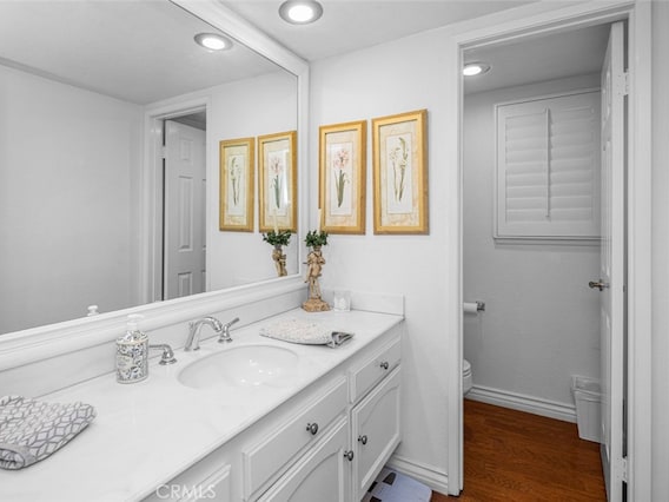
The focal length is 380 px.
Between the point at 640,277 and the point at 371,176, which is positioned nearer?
the point at 640,277

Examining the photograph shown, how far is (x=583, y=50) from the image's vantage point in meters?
2.14

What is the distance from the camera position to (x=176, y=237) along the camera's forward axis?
5.02 feet

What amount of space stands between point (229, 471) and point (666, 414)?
151cm

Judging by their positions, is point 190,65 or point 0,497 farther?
point 190,65

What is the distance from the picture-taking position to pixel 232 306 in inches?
65.4

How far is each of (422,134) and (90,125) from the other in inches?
54.5

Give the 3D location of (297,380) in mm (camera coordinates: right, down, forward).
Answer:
(-111, 381, 1118)

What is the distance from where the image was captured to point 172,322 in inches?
54.1

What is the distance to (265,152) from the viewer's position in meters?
2.01

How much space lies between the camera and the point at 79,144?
1151 mm

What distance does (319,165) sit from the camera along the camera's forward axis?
216 cm

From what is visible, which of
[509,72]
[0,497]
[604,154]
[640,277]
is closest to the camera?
[0,497]

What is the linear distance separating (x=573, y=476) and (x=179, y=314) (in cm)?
211

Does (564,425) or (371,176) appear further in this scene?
(564,425)

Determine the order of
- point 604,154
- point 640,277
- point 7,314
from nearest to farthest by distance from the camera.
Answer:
point 7,314 < point 640,277 < point 604,154

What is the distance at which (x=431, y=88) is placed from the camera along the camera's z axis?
185 centimetres

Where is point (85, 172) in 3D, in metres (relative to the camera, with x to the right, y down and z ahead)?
(-0.78, -0.25, 1.17)

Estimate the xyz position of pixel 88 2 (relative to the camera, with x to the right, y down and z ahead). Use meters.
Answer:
(-0.76, -0.77, 1.16)

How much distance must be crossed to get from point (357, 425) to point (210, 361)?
61 cm

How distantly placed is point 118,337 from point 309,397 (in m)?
0.63

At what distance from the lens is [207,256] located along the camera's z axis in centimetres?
165

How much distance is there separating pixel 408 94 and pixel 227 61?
879 millimetres
